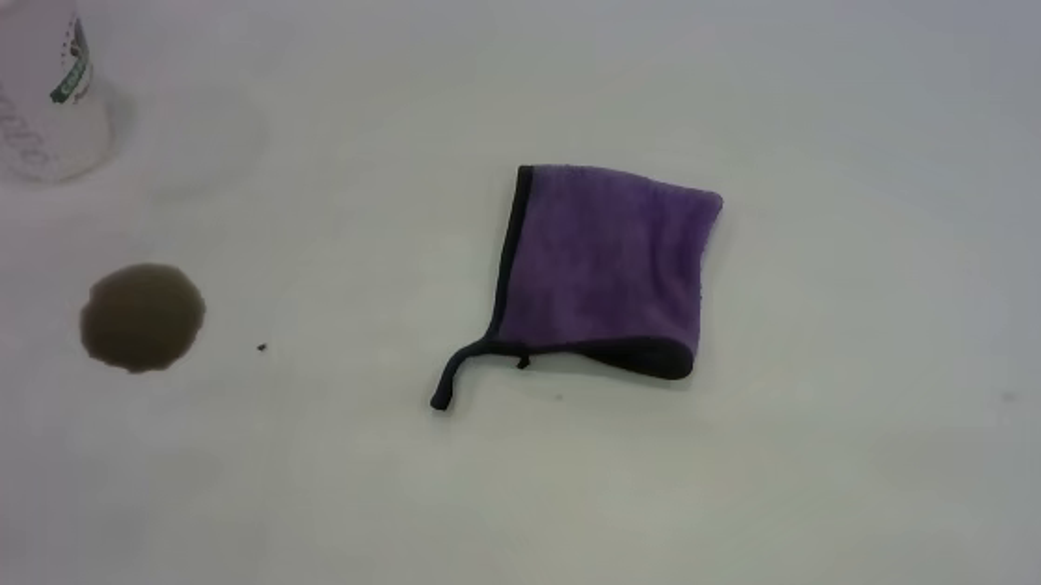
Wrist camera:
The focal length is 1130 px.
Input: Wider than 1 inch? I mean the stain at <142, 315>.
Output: yes
